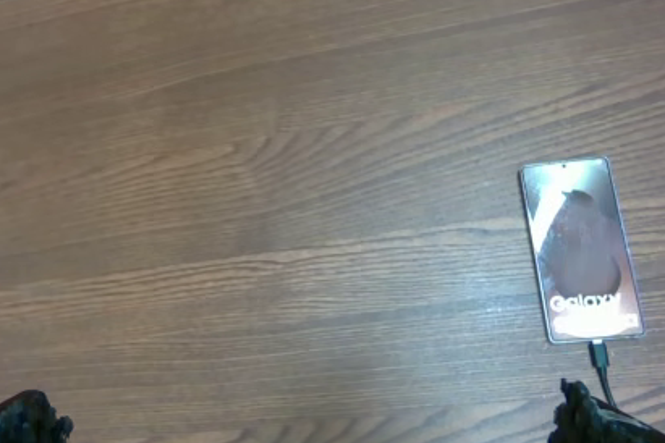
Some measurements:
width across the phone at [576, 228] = 8.2 cm
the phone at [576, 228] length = 16.3 cm
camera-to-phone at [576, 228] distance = 47.9 cm
